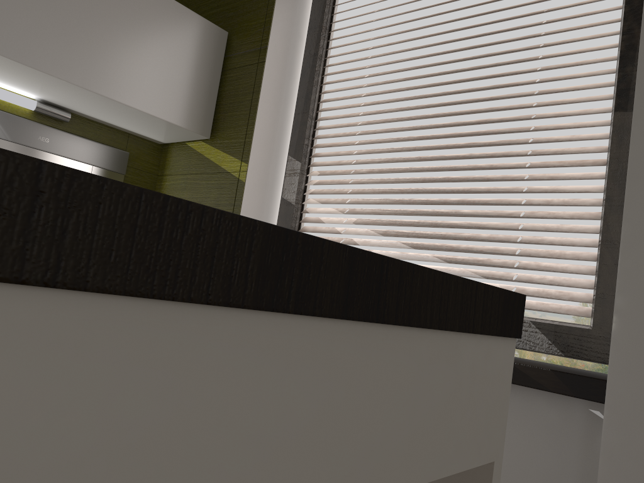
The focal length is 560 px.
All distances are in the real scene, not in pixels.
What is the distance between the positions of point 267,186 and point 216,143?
10.8 inches

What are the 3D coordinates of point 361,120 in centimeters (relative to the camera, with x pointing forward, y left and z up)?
(1078, -76, 234)

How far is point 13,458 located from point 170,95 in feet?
6.28

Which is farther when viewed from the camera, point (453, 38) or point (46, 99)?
point (453, 38)

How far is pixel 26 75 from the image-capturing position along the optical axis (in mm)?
1717

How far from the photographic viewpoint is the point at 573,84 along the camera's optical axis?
461 inches

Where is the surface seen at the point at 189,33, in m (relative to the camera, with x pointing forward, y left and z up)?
(2.05, 0.49, 0.76)

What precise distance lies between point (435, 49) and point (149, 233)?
464 inches

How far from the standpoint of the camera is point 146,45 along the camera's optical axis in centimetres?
192

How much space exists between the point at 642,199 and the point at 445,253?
10.0m

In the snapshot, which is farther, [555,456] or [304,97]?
[304,97]

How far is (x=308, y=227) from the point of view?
2.04 meters

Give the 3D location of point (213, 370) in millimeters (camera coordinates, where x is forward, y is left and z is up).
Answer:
(319, 62, -74)

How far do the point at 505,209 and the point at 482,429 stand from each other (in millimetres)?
11209

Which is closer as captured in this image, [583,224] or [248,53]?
[248,53]

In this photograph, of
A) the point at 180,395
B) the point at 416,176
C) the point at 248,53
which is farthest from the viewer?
the point at 416,176

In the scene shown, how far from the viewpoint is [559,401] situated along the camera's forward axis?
121 centimetres

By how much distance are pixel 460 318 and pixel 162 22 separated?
5.88ft

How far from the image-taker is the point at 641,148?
109 cm

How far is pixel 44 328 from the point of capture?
0.80 ft

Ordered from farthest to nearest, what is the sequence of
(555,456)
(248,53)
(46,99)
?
(248,53) → (46,99) → (555,456)

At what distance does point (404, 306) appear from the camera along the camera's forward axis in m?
0.46

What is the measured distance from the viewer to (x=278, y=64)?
2.09 meters
